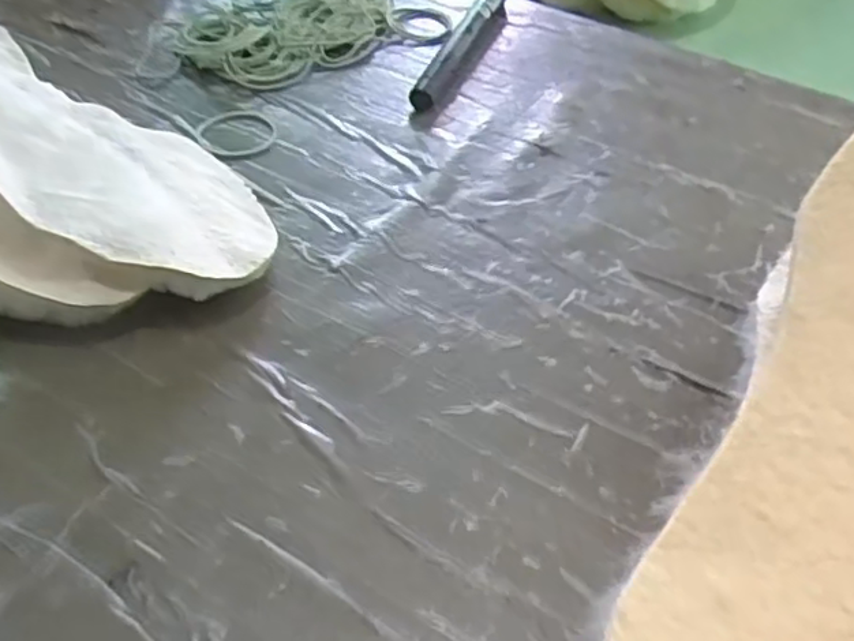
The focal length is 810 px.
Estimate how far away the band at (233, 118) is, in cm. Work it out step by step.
Edges: (197, 137), (276, 128)
Physical span ≈ 4.3 cm
Apparent span = √((276 - 197)² + (137 - 128)²) = 80 px
Distance = focal length · physical span / apparent span = 810 · 4.3 / 80 = 43.5 cm
